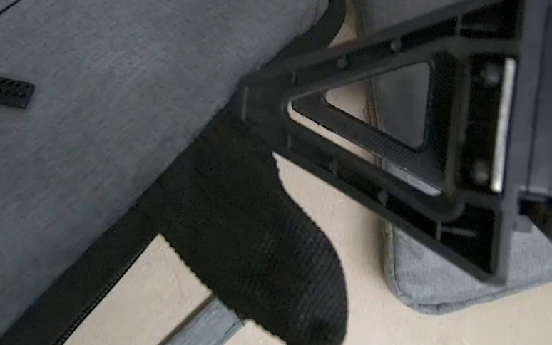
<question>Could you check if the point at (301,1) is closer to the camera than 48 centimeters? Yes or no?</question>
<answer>Yes.</answer>
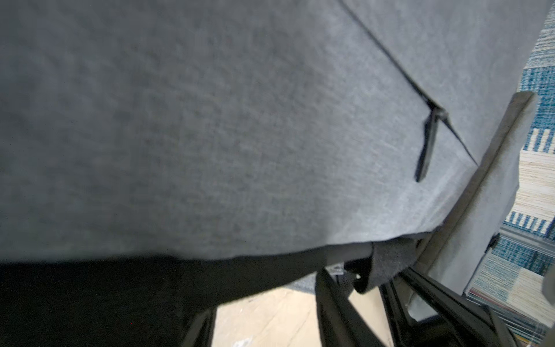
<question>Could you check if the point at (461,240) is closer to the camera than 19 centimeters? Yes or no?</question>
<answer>No.</answer>
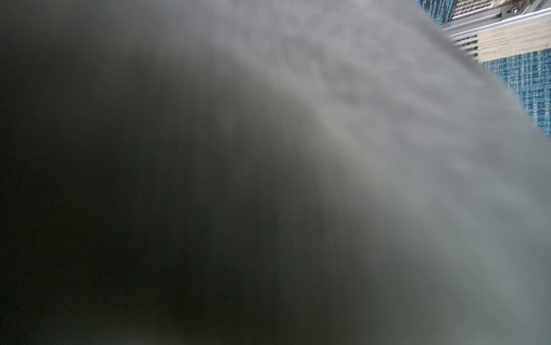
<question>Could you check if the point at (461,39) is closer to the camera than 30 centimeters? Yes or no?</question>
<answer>No.</answer>
